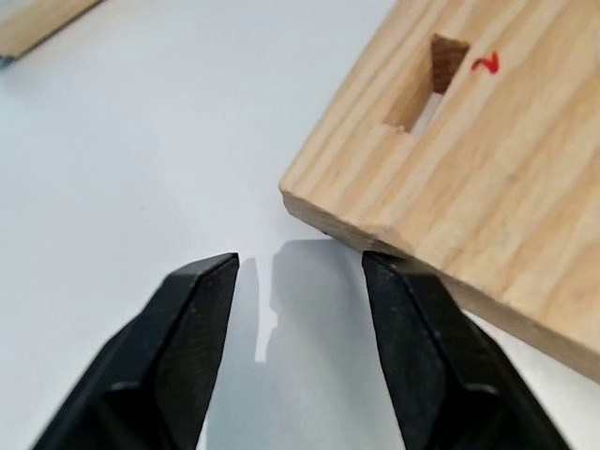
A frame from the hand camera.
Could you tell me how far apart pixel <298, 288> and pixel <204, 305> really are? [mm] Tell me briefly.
They're about 43 mm apart.
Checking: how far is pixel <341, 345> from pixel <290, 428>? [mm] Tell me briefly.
approx 32 mm
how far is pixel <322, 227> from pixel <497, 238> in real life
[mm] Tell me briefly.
Looks like 58 mm.
